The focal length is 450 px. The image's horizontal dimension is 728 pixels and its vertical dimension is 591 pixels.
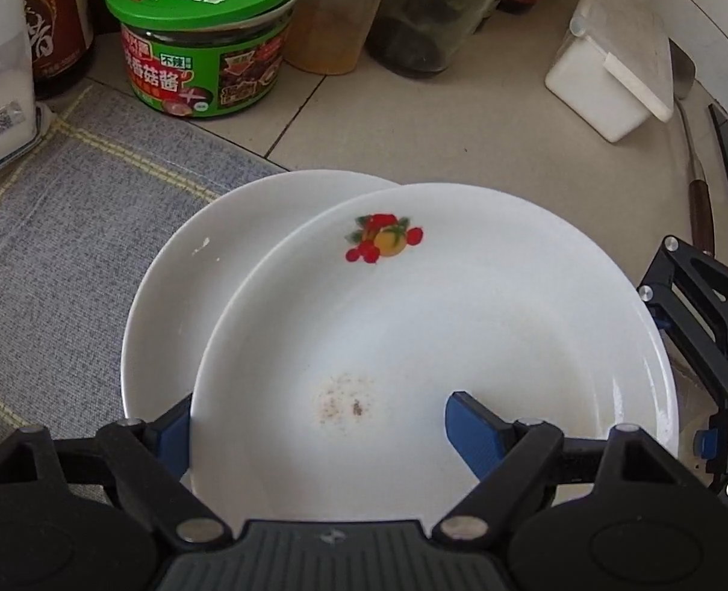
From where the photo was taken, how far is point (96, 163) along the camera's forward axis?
0.20 m

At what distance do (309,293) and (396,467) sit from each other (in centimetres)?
6.7

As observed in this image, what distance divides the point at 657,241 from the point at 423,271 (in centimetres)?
28.7

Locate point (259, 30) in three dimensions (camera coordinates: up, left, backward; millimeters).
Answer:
(128, 48, -185)

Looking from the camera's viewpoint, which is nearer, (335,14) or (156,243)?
(156,243)

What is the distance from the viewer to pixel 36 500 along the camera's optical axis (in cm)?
5.5

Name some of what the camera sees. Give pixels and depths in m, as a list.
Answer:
- bench (457,129): 0.288 m
- green-lidded jar (202,26): 0.162 m
- fruit-print plate (433,321): 0.166 m
- grey mat (36,249): 0.181 m

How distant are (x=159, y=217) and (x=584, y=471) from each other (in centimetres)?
20.6

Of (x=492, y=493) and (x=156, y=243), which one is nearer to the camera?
(x=492, y=493)

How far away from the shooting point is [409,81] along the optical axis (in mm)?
290

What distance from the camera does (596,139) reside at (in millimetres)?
343

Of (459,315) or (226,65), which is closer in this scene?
(459,315)

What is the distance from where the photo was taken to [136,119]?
218 millimetres

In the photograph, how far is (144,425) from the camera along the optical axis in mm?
99

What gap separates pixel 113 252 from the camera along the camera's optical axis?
0.19m

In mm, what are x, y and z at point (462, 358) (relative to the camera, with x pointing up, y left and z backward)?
(-24, -37, -165)

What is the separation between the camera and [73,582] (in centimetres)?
4.1

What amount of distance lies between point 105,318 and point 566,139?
35.0 centimetres
